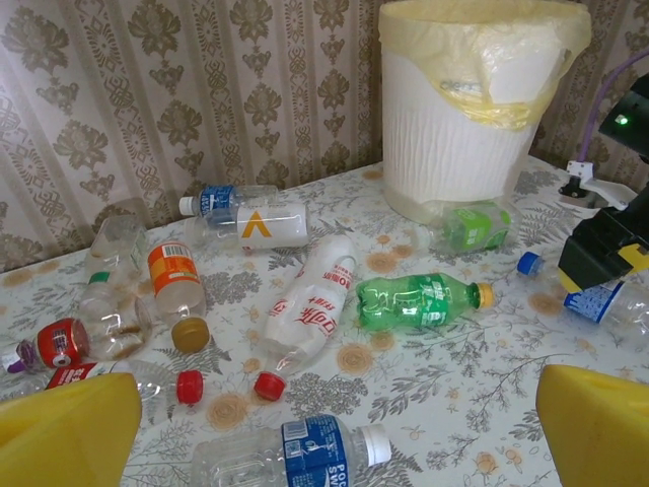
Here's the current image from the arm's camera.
Estimate the camera's range to the spot at pixel column 160, row 343.
Answer: I'd estimate 47.3 cm.
what depth is the spot at pixel column 594, row 205 at
Answer: Its depth is about 45.1 cm.
From where this photo was taken, how far away is the spot at pixel column 397, row 67?
Answer: I'd estimate 53.3 cm.
Is the spot at pixel column 190, row 245 out past 100 cm from the camera?
Answer: no
I'd like the distance from the camera to the spot at pixel column 223, row 283.
Answer: Roughly 55.3 cm from the viewpoint.
How far away does the spot at pixel column 28, row 125 sit from the point where this was shot?
Answer: I'd estimate 51.6 cm.
